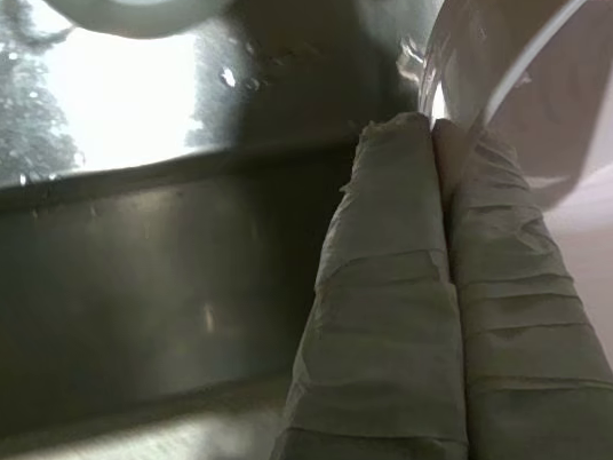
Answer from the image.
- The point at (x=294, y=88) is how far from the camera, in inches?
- 17.2 in
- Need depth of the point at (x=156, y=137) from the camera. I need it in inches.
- 17.0 in
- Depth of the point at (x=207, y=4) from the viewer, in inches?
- 16.1 in
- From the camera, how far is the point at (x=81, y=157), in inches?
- 16.9 in
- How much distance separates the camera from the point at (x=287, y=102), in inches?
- 17.3 in
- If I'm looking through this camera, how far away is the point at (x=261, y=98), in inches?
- 17.1 in
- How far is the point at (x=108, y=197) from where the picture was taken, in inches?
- 16.9 in
